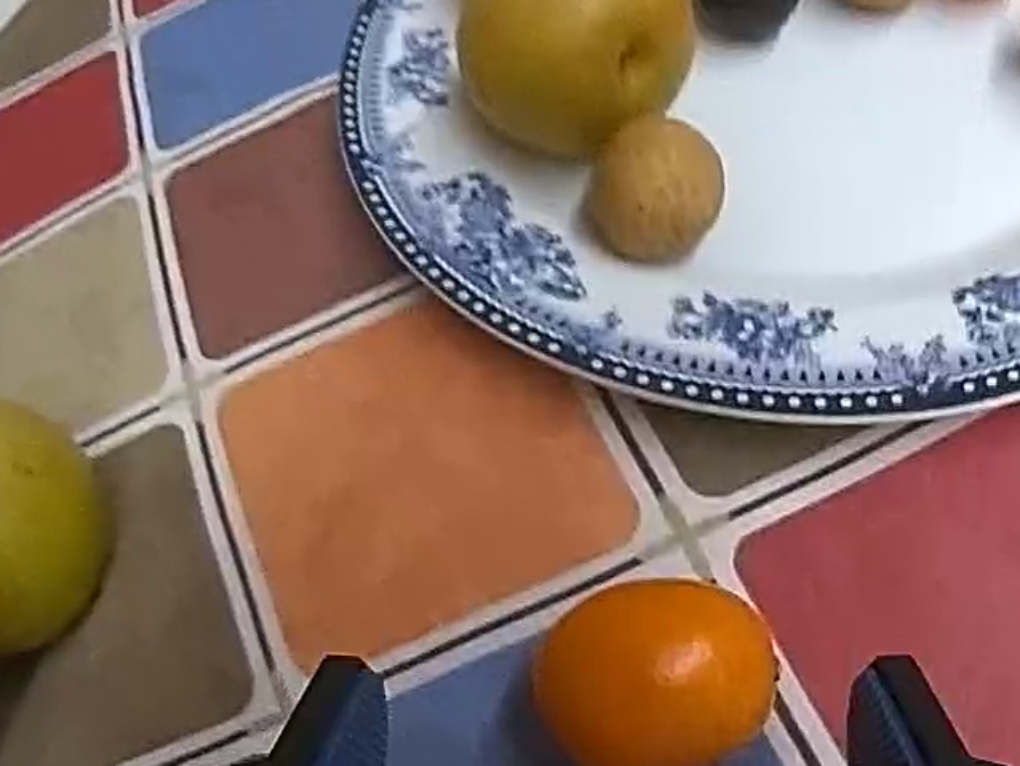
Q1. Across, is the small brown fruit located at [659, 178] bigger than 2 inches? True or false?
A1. False

